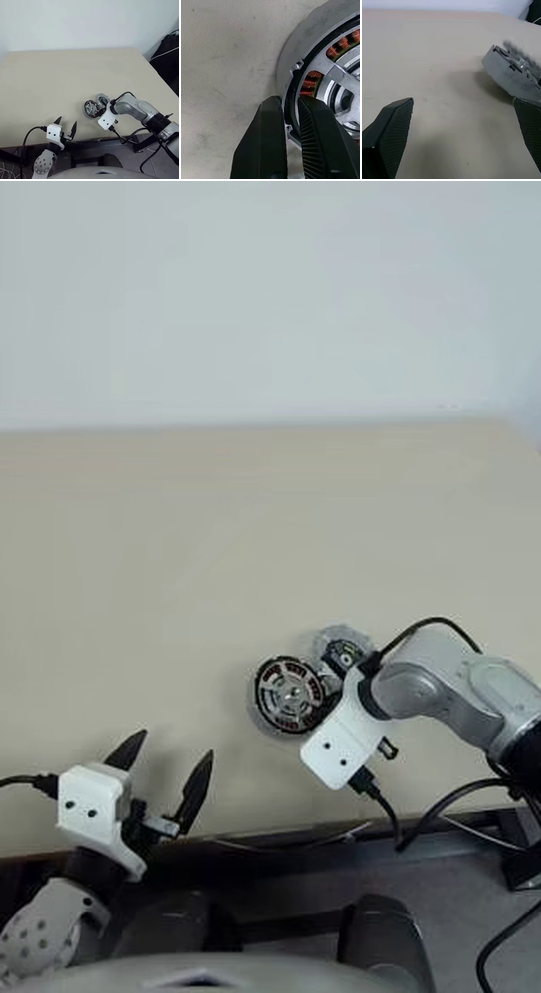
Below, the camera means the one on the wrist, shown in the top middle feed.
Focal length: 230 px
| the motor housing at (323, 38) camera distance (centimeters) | 8.7 |
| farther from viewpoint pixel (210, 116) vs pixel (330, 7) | pixel (210, 116) |
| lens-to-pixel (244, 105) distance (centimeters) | 12.3 |
